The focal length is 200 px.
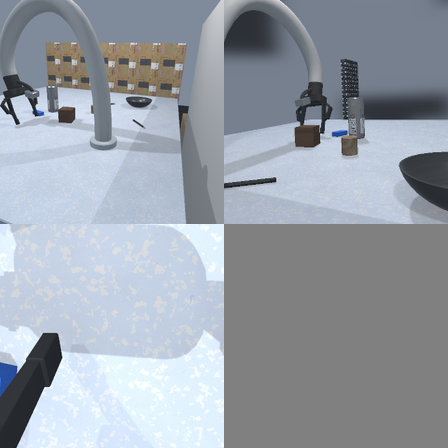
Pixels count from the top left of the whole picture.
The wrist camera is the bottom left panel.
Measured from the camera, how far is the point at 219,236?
0.096 metres

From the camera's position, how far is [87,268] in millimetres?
110

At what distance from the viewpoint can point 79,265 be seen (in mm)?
110

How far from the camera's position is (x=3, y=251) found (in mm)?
114

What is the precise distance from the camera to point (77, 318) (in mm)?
119

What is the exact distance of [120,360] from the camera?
0.123 meters

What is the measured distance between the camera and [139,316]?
11.3 cm

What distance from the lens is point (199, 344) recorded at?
0.113m

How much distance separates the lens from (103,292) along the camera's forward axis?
113mm
